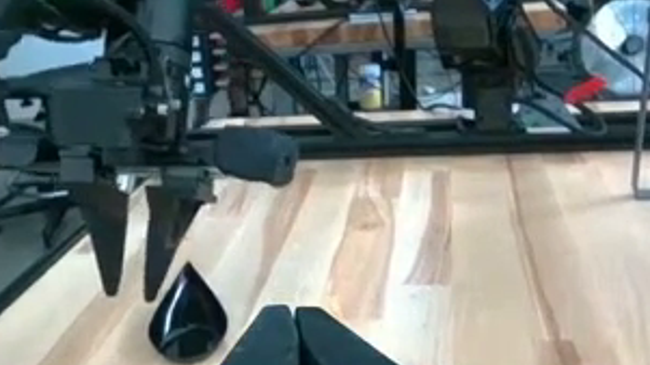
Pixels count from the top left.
**Quick one: point 545,29 or point 117,214, which is farther out from the camera?**
point 545,29

**how far away is point 579,340 from the camera in this shot
In cm, please.**
41.6

**is point 549,266 behind point 463,22 depth-wise
Answer yes or no.**
no

